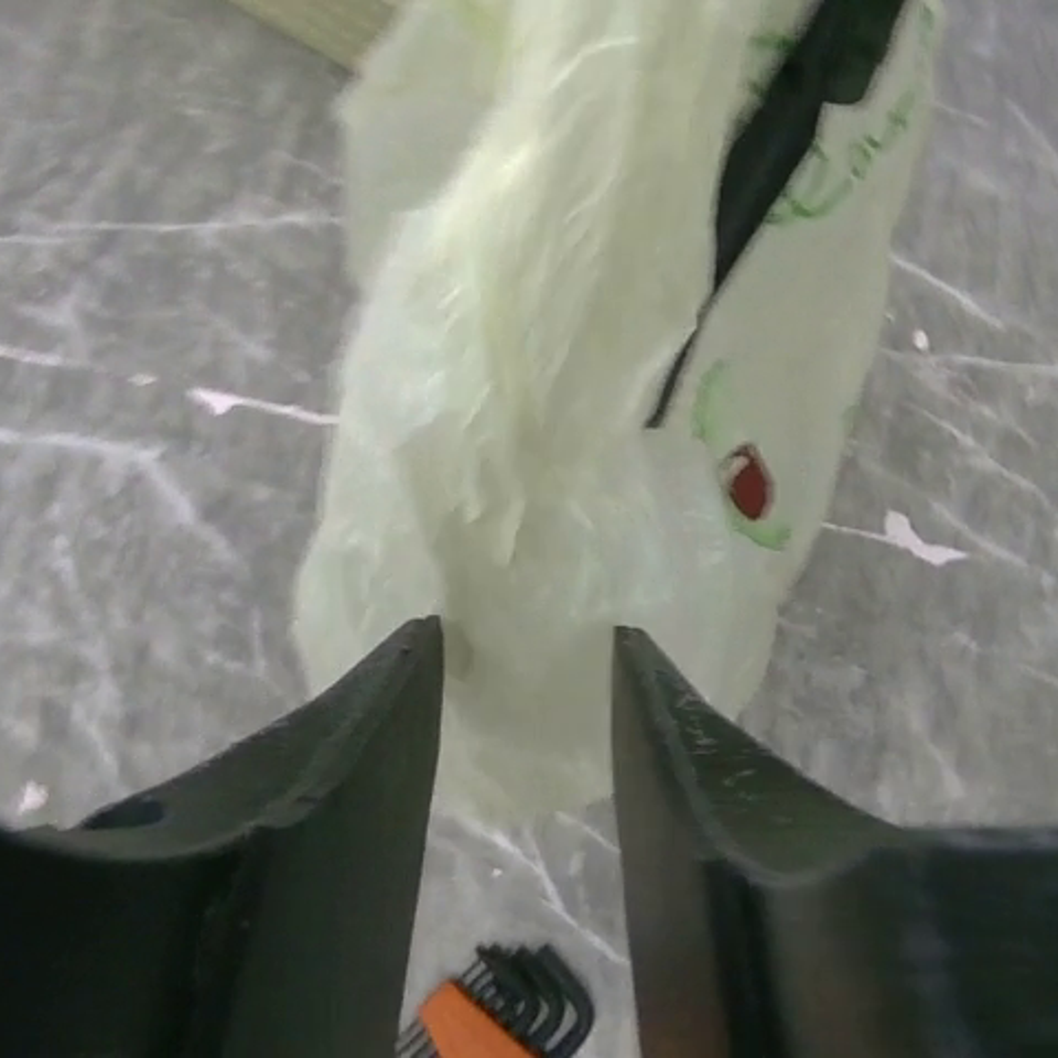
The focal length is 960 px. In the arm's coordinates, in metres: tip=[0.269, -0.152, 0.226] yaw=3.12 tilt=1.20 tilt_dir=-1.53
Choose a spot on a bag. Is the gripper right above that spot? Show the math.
Bag: pixel (532, 519)
Going straight down, the gripper lands at: (635, 756)
Gap right in the picture ≈ 0.000 m
Gap up in the picture ≈ 0.021 m
Picture right, in the arm's axes = (cos(yaw), sin(yaw)) = (cos(3.12), sin(3.12)) = (-1.000, 0.022)
Picture up, in the arm's axes = (-sin(yaw), cos(yaw)) = (-0.022, -1.000)
Move = gap right * picture right + gap up * picture up = 0.000 * (-1.000, 0.022) + 0.021 * (-0.022, -1.000) = (0.000, -0.021) m
Target = tip + move = (0.269, -0.152) + (0.000, -0.021) = (0.269, -0.173) m
Distance to move = sqrt(0.000^2 + (-0.021)^2) = 0.021 m
Lined up (within 0.02 m)? 0.021 >= 0.02, so no
